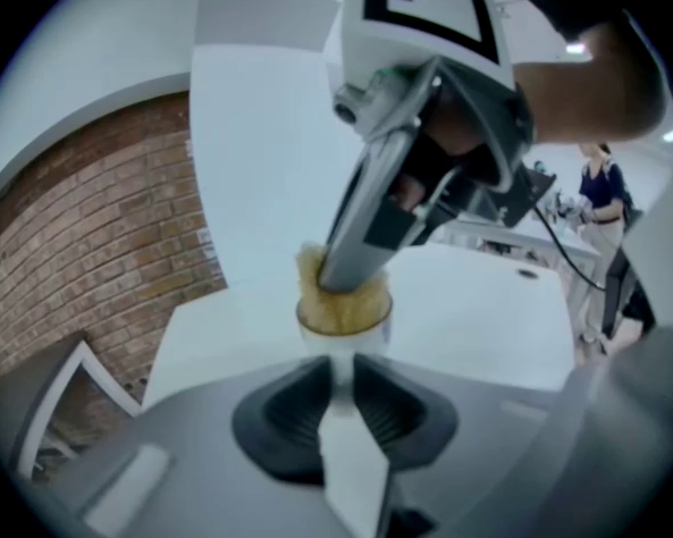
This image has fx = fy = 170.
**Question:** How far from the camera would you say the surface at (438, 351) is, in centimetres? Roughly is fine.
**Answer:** Estimated at 18 cm.

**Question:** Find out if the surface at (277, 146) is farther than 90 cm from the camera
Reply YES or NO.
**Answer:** NO

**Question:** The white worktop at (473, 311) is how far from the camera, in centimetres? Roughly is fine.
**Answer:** I'd estimate 23 cm.

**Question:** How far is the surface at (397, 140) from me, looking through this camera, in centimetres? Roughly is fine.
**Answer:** The surface at (397, 140) sits about 6 cm away.

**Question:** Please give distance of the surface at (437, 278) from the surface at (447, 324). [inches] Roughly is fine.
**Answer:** 6 in

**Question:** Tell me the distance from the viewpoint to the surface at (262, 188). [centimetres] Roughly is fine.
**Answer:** The surface at (262, 188) sits about 40 cm away.

